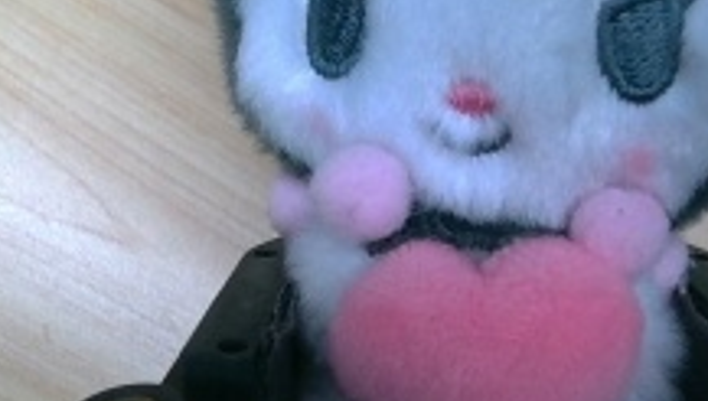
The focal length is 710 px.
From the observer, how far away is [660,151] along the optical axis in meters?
0.07

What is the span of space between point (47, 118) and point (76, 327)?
47 mm

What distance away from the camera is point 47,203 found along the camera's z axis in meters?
0.17

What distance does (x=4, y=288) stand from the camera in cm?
16.6

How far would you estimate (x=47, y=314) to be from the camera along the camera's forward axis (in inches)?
6.53

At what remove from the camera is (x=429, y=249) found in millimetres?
71

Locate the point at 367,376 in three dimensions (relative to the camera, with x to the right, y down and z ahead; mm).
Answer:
(1, 18, 70)

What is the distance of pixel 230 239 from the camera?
0.16m

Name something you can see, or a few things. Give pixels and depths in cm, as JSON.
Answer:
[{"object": "small plush toy", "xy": [494, 200], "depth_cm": 7.0}]

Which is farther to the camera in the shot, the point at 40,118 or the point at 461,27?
the point at 40,118

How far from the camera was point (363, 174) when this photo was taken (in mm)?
70

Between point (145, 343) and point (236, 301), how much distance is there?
0.09m

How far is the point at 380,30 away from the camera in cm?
6.8

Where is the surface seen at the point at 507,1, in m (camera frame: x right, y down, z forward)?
(0.014, -0.018, 0.064)

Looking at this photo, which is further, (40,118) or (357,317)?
(40,118)

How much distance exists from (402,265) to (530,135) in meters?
0.02

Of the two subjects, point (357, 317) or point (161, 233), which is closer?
point (357, 317)
